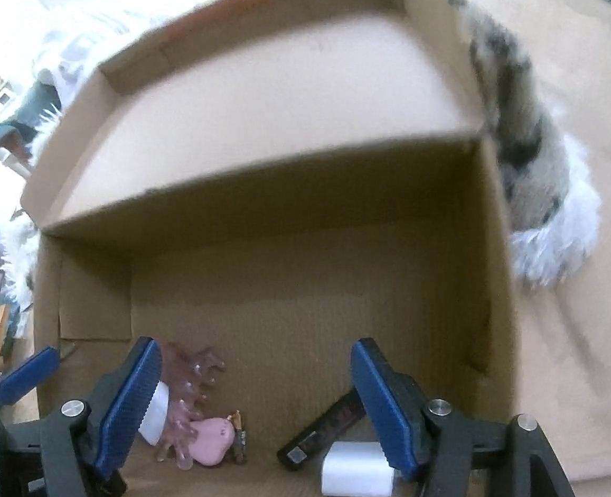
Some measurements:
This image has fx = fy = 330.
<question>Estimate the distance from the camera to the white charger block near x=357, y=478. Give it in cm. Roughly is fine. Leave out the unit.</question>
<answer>15</answer>
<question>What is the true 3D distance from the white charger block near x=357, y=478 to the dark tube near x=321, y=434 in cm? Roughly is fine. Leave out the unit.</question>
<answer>4</answer>
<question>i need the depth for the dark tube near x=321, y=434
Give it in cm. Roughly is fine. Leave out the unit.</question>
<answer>19</answer>
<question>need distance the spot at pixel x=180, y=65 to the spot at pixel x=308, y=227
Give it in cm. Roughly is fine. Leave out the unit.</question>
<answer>19</answer>
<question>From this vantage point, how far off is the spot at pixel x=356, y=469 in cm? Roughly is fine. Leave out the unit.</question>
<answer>15</answer>
